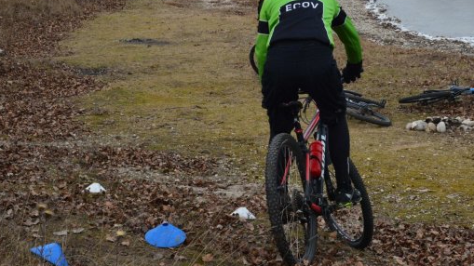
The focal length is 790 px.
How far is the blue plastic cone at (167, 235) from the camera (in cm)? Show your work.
Edge pixels: (144, 235), (186, 235)
Real size: about 32.5 cm
Size in pixels = 186 - 144 = 42 px
Distance from the camera = focal length * real size / size in pixels = 790 * 32.5 / 42 = 611.3 cm
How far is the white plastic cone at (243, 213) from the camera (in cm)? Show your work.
Edge pixels: (235, 209), (255, 219)
Real size: about 19.5 cm
Size in pixels = sqrt((255 - 235)^2 + (219 - 209)^2) = 22 px
Distance from the camera = focal length * real size / size in pixels = 790 * 19.5 / 22 = 700.2 cm
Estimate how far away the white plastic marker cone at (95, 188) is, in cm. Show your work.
Edge pixels: (85, 190), (105, 189)
Real size: about 19.5 cm
Size in pixels = sqrt((105 - 85)^2 + (190 - 189)^2) = 20 px
Distance from the camera = focal length * real size / size in pixels = 790 * 19.5 / 20 = 770.2 cm
